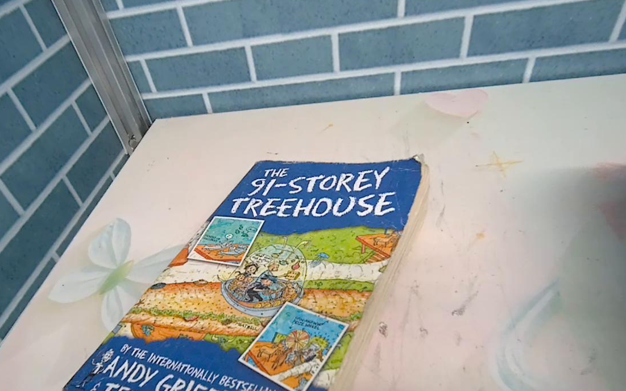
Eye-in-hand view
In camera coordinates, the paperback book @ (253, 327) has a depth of 7.2 in.
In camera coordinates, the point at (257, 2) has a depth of 16.2 in.
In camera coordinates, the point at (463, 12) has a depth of 15.5 in.
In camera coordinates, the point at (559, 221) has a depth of 9.9 in.
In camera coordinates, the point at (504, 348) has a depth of 7.5 in.
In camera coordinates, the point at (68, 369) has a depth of 8.3 in.
